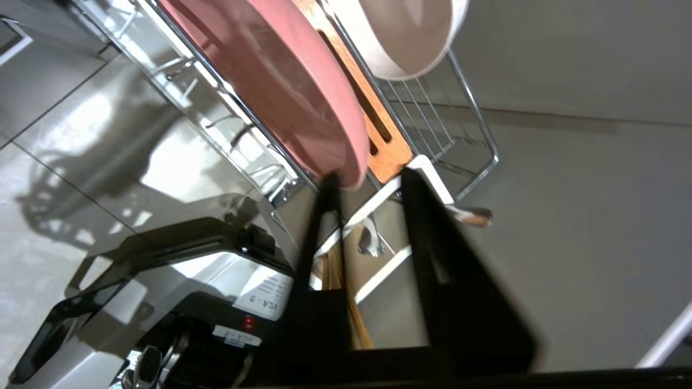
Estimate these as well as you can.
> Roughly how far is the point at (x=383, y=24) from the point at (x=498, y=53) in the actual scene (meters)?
Approximately 0.184 meters.
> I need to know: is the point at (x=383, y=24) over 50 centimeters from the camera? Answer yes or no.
No.
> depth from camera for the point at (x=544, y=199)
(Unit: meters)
Approximately 0.330 meters.
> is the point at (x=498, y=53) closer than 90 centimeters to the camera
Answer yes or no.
Yes.
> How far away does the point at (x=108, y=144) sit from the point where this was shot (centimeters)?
Approximately 71.1 centimeters.
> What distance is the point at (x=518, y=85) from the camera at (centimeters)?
Approximately 41.0 centimeters.
